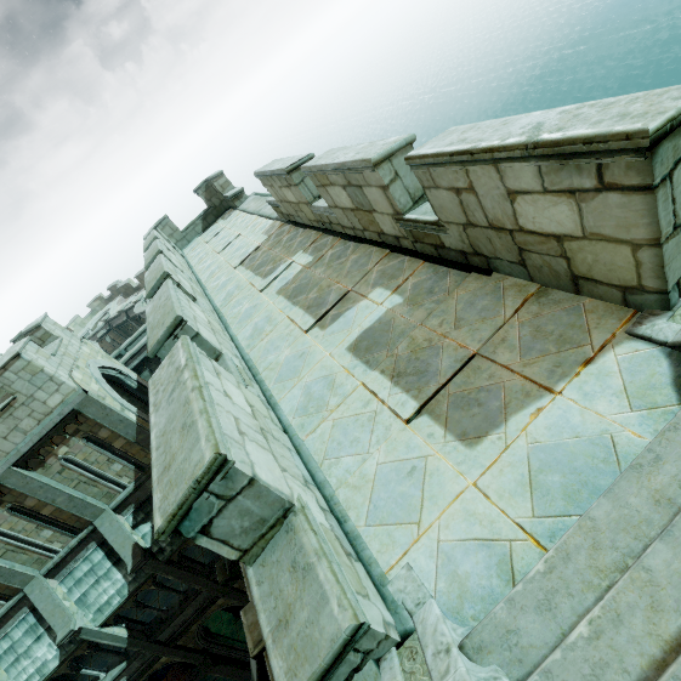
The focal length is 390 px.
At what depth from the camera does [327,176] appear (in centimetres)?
582

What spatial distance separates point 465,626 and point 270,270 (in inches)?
285

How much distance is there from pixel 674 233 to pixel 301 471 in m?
3.27

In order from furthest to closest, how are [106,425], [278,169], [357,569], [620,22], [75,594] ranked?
1. [620,22]
2. [75,594]
3. [106,425]
4. [278,169]
5. [357,569]

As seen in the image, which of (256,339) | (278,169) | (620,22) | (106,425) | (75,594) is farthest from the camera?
(620,22)

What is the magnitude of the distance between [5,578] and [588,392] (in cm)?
1854

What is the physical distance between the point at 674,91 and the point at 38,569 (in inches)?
777

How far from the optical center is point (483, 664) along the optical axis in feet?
6.15

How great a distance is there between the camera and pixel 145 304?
39.1 meters

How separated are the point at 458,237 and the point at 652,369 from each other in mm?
2215

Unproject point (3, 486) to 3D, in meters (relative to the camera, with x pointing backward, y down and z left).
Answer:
(-12.54, 4.66, 10.75)

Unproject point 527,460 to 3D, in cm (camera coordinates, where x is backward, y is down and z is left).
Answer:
(-262, 83, -129)

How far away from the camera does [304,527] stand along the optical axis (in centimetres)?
259

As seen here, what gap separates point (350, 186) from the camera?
5.45m

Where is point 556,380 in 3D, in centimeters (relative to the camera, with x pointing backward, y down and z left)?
(-289, 31, -164)

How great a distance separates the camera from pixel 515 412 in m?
2.94

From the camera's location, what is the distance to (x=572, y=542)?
6.62ft

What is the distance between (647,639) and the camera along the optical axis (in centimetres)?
147

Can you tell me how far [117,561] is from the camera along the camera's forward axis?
14230mm

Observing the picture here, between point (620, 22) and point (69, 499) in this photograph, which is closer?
point (69, 499)

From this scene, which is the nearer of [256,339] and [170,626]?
[256,339]

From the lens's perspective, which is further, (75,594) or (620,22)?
(620,22)

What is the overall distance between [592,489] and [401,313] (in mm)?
2770
